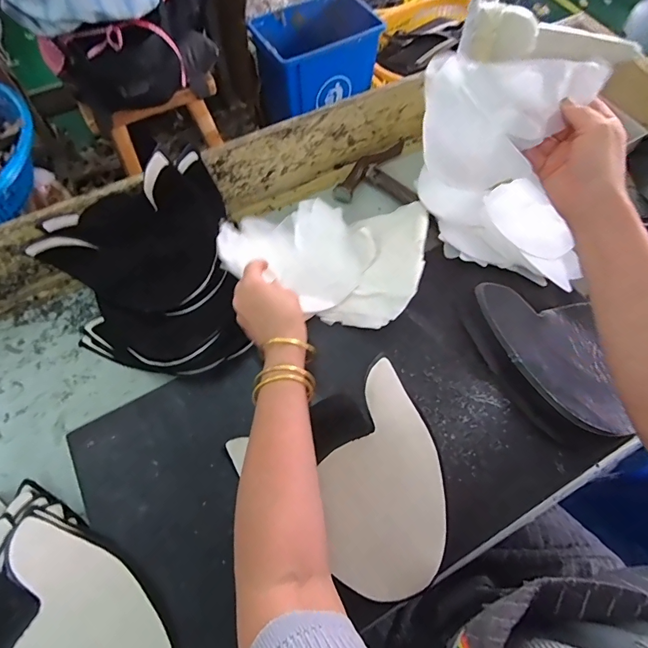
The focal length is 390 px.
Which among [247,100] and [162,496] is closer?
[162,496]

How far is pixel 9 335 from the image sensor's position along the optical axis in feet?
1.686

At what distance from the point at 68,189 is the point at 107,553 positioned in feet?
5.254

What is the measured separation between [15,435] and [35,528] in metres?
0.137

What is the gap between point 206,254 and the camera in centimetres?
51.4

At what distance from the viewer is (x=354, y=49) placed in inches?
50.04

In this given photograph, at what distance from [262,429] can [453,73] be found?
0.390 metres

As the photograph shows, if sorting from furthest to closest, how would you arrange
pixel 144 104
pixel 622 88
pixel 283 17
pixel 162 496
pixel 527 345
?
pixel 283 17, pixel 144 104, pixel 622 88, pixel 527 345, pixel 162 496

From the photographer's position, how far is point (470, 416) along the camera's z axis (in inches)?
16.65

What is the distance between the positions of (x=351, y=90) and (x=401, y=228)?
111.8 cm

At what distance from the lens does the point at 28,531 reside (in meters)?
0.368

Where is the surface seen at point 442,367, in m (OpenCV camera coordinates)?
(0.135, 0.049, 0.447)

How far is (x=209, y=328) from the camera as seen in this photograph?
17.63 inches

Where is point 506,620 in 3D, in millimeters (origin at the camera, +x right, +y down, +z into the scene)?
(104, 169, 224)

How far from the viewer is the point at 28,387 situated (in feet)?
1.581

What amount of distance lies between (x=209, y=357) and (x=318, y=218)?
0.232 meters

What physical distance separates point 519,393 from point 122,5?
44.06 inches

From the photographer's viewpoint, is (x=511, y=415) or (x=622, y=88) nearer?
(x=511, y=415)

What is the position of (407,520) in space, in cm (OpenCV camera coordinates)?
(8.1, 19.0, 38.2)

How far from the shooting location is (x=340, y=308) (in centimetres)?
47.8

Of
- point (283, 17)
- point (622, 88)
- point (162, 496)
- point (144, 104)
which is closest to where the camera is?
point (162, 496)

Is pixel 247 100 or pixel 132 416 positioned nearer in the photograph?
pixel 132 416

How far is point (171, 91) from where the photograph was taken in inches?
39.51
